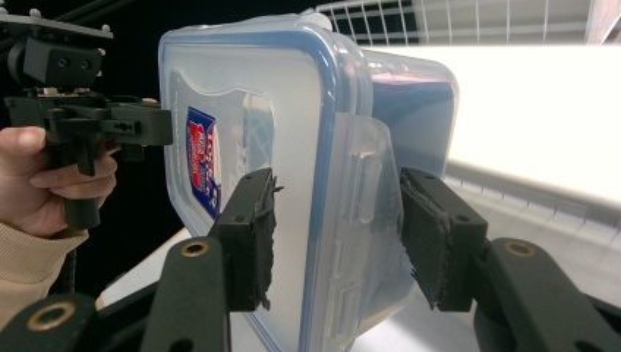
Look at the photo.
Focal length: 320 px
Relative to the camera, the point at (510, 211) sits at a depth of 360 mm.
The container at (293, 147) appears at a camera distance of 96 mm.
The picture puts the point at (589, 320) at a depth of 49 mm.
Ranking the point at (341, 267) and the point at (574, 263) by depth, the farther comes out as the point at (574, 263).
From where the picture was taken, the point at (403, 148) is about 99 mm away.
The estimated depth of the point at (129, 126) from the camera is 209 mm.
